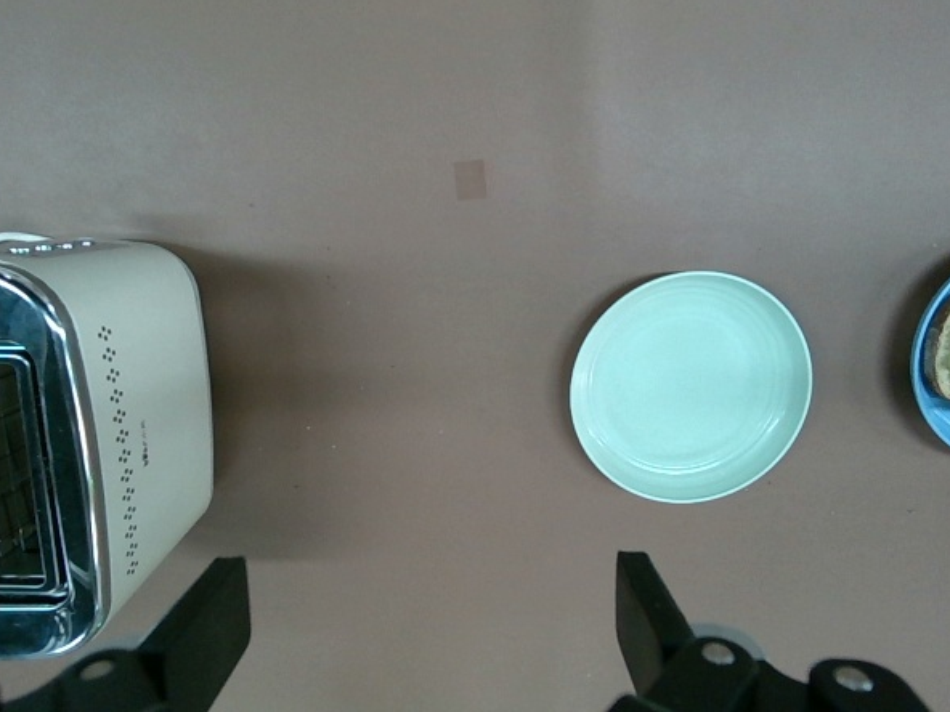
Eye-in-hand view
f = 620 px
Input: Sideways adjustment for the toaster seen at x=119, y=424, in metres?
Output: Left by 0.210 metres.
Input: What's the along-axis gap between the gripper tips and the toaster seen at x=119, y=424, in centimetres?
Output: 21.6 centimetres.
